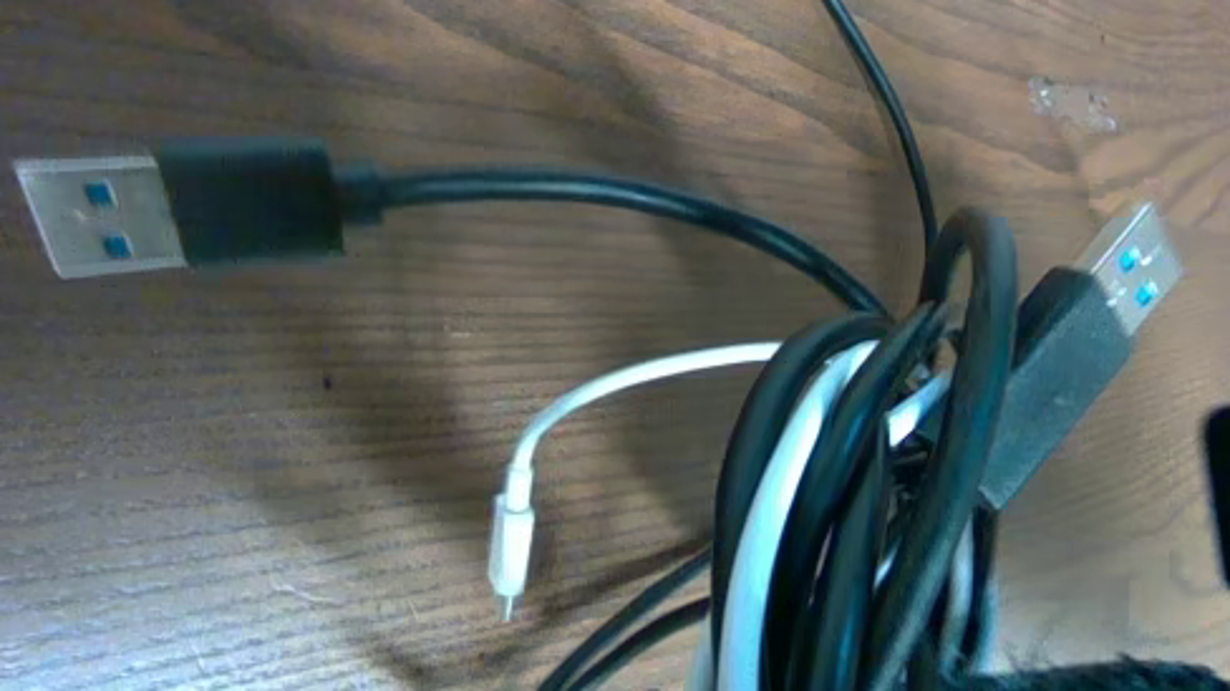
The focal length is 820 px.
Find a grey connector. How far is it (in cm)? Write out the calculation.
Pixel: (97, 197)
Opposite edges: (93, 159), (107, 274)
Size in the image = sqrt((107 - 93)^2 + (274 - 159)^2) = 116 px
Physical size: about 1.9 cm
Depth = focal length * physical size / size in the image = 820 * 1.9 / 116 = 13.4 cm
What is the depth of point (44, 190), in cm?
13.3
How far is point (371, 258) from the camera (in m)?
0.169
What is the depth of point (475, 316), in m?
0.185
